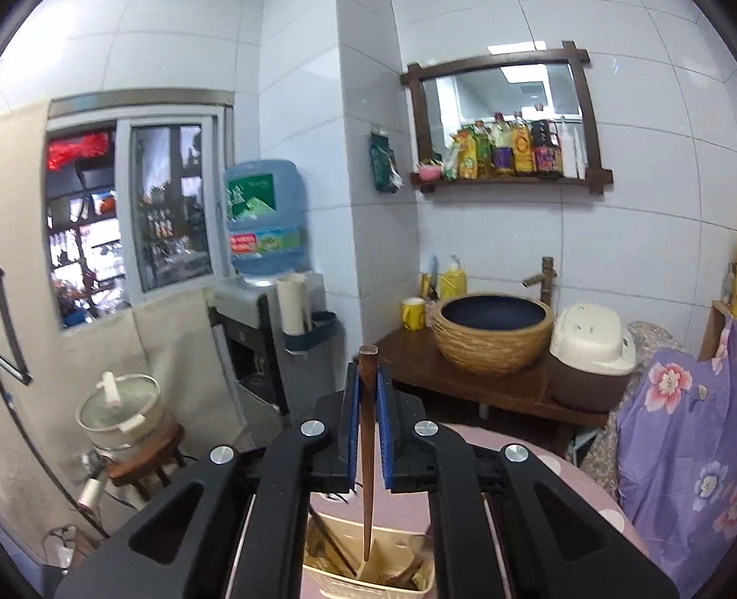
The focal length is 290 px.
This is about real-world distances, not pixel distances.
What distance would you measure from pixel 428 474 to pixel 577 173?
1.015 m

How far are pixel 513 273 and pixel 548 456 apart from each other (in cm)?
72.5

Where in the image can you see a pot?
(123,413)

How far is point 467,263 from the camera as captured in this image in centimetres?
111.1

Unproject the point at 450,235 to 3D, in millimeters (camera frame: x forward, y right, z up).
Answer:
(1122, 326, 256)

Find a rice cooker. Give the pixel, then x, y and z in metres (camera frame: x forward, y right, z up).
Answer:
(593, 356), at (0.474, 0.473, -0.121)

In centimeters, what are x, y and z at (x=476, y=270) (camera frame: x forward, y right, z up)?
(109.2, 42.2, 11.2)

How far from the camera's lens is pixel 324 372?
3.628ft

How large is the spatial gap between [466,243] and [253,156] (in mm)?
964

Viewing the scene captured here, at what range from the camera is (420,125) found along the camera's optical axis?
102.9cm

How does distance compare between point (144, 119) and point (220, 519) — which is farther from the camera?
point (144, 119)

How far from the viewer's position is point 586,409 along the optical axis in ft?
1.688

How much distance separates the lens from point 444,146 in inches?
40.59

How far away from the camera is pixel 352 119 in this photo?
82.3 centimetres

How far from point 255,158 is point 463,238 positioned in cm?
93.5

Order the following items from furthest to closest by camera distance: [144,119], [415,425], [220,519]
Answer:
[144,119] → [415,425] → [220,519]

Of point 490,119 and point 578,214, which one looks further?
point 490,119

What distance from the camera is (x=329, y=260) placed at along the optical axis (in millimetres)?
994

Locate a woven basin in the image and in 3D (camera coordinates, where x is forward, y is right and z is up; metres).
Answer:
[493,333], at (0.689, 0.313, -0.085)

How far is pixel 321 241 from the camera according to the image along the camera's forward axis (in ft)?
3.271

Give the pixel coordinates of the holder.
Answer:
(371, 581)
